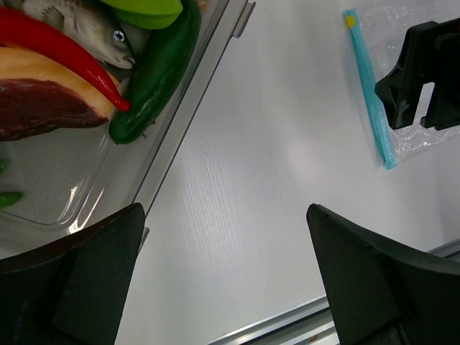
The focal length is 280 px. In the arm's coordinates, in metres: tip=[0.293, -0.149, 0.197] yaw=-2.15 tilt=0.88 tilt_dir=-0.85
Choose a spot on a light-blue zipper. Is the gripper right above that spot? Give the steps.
Light-blue zipper: pixel (376, 111)
Spot straight below the gripper: (179, 187)
Error right in the picture ≈ 0.277 m
Error up in the picture ≈ 0.105 m
Picture right, in the arm's axes = (cos(yaw), sin(yaw)) = (cos(-2.15), sin(-2.15)) = (-0.547, -0.837)
Picture up, in the arm's axes = (-sin(yaw), cos(yaw)) = (0.837, -0.547)
Move = error right × picture right + error up × picture up = 0.277 × (-0.547, -0.837) + 0.105 × (0.837, -0.547) = (-0.064, -0.289) m
New position = tip + move = (0.293, -0.149) + (-0.064, -0.289) = (0.229, -0.438) m
Distance to move = √((-0.064)² + (-0.289)²) = 0.296 m
Lined up (within 0.02 m)? 0.296 ≥ 0.02, so no
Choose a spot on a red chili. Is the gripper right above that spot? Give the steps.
Red chili: pixel (21, 31)
Spot straight below the gripper: (179, 187)
Error right in the picture ≈ -0.136 m
Error up in the picture ≈ 0.132 m
Picture right, in the arm's axes = (cos(yaw), sin(yaw)) = (cos(-2.15), sin(-2.15)) = (-0.547, -0.837)
Picture up, in the arm's axes = (-sin(yaw), cos(yaw)) = (0.837, -0.547)
Move = error right × picture right + error up × picture up = -0.136 × (-0.547, -0.837) + 0.132 × (0.837, -0.547) = (0.185, 0.042) m
New position = tip + move = (0.293, -0.149) + (0.185, 0.042) = (0.478, -0.107) m
Distance to move = √(0.185² + 0.042²) = 0.190 m
Lined up (within 0.02 m)? 0.190 ≥ 0.02, so no
